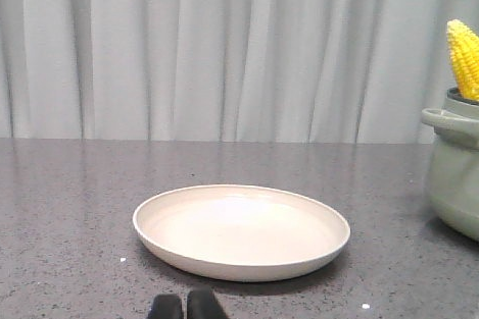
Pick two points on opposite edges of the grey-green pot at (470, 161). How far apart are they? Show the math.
Real span ≈ 12.4 cm
Edge pixels: (470, 100), (470, 236)
Span in the image = 236 - 100 = 136 px
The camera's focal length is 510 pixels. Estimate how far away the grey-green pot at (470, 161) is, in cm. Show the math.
Depth = focal length × real span / span in the image = 510 × 12.4 / 136 = 46.5 cm
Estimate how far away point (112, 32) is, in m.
0.85
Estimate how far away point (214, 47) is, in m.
0.86
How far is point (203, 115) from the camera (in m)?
0.90
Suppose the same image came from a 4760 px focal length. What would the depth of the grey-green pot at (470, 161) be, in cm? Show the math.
Depth = focal length × real span / span in the image = 4760 × 12.4 / 136 = 434.0 cm
